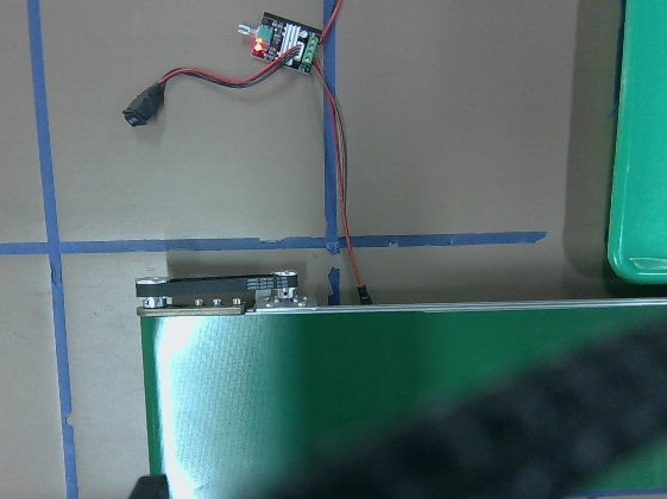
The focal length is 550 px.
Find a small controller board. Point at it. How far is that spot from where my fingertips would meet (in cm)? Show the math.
Where the fingertips would meet: at (332, 484), depth ≈ 16.0 cm
Small controller board: at (277, 35), depth ≈ 44.7 cm
Ahead = object depth - fingertip depth = 44.7 - 16.0 = 28.7 cm
Right of the fingertips ≈ -2.2 cm
Down from the fingertips ≈ -26.2 cm
Total distance = √(ahead² + right² + down²) = √(28.7² + (-2.2)² + (-26.2)²) = 38.9 cm
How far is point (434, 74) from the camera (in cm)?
46.0
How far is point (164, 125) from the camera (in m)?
0.46
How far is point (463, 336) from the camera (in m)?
0.41
